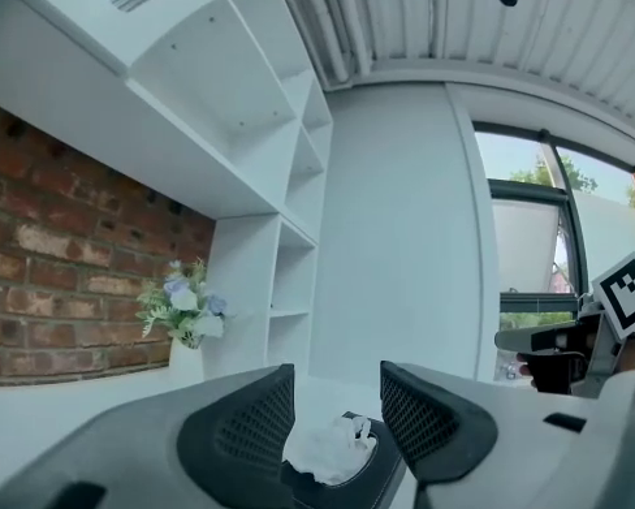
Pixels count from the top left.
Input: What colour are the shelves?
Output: White
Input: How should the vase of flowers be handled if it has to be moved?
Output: Grip the vase gently, keep it upright
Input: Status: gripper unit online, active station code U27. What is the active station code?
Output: The active station code is U27.
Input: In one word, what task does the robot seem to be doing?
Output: Tidying
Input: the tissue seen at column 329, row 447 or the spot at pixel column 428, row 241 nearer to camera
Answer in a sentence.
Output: Depth-wise, of the tissue seen at column 329, row 447 and the spot at pixel column 428, row 241, the nearer is the tissue seen at column 329, row 447.
